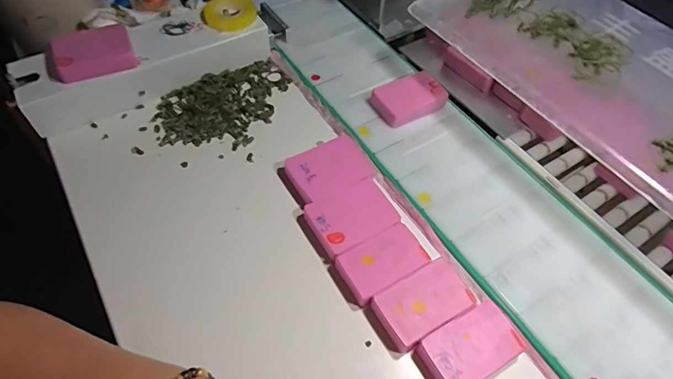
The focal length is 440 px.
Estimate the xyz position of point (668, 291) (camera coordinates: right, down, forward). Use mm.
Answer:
(272, 83, 358)

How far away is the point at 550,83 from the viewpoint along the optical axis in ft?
1.19

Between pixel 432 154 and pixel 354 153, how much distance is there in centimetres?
7.8

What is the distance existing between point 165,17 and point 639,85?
0.47m

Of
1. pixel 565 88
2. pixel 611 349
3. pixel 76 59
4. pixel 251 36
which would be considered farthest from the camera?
pixel 251 36

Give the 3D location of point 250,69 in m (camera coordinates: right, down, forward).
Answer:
(-0.100, -0.139, 0.508)

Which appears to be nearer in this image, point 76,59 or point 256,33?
point 76,59

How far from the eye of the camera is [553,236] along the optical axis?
0.38 m

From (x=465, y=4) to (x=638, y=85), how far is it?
0.17 m

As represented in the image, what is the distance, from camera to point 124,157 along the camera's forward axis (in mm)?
440

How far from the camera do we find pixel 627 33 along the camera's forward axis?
1.296ft

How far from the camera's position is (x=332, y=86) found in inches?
19.09

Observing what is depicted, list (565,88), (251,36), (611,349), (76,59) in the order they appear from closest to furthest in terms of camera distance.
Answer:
(611,349) < (565,88) < (76,59) < (251,36)

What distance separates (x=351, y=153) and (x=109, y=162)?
0.25 metres

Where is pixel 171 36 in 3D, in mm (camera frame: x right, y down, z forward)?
(-182, -169, 483)

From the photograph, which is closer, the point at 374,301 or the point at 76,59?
the point at 374,301

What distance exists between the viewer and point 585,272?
0.36 m

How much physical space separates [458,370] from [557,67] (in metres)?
0.26

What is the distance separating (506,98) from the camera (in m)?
0.49

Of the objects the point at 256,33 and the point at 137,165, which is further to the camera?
the point at 256,33

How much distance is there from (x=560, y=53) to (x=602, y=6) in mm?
94

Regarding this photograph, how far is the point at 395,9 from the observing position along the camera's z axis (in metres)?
0.59

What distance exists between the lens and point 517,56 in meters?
0.38
